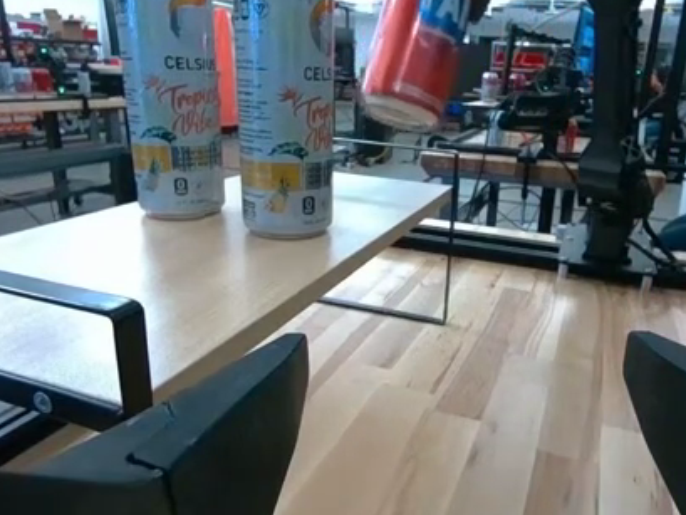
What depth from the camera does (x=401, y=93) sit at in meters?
0.386

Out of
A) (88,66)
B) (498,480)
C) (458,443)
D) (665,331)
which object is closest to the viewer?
(498,480)

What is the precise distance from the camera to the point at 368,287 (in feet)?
2.191

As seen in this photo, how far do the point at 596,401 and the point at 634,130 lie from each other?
1.178 ft

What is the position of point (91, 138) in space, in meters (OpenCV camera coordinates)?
(-1.540, -0.739, 3.628)

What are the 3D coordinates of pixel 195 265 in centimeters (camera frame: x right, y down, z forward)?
(-7.7, 0.5, 30.5)

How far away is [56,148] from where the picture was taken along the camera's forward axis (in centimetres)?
346.5

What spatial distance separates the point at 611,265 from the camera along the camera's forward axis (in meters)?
0.675

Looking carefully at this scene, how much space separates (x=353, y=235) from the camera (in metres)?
0.360

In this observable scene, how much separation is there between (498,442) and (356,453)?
103 mm

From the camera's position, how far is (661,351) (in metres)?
0.087

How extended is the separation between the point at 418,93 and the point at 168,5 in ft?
0.544

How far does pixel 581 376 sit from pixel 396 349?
17.1 cm

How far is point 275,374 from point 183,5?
0.307 meters

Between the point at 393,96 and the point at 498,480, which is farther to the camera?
the point at 393,96

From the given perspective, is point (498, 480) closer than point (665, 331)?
Yes

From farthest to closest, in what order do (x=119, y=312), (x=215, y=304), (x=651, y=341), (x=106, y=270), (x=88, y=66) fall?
(x=88, y=66)
(x=106, y=270)
(x=215, y=304)
(x=119, y=312)
(x=651, y=341)

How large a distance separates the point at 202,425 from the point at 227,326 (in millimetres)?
168

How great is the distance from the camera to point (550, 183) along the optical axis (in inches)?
66.41

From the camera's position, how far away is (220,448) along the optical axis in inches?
2.87

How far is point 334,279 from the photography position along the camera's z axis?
0.995 ft

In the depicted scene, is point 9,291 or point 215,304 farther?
point 215,304

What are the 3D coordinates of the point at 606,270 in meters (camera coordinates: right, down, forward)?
(0.348, 0.018, 0.677)
